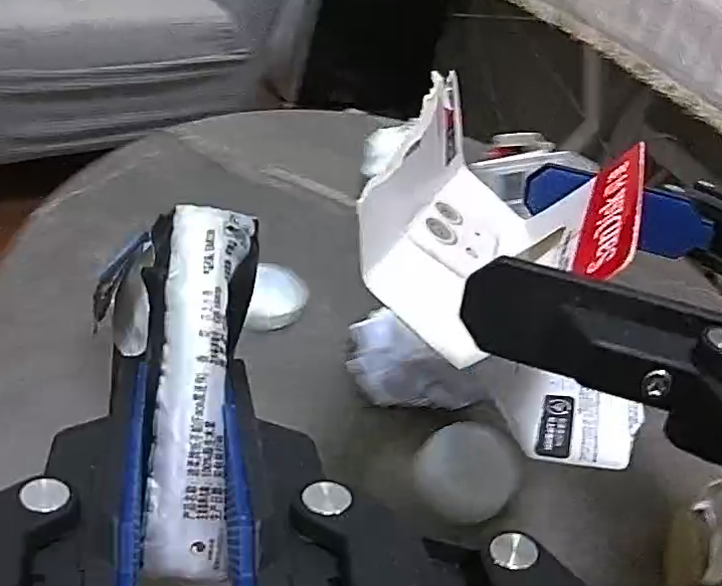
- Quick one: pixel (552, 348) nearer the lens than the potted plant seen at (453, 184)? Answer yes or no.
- can't see any potted plant
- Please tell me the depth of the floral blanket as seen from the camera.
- floral blanket not visible
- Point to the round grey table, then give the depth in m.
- (37, 340), 0.207 m
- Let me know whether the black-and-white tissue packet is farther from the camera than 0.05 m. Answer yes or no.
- yes
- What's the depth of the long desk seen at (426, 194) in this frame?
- long desk not found
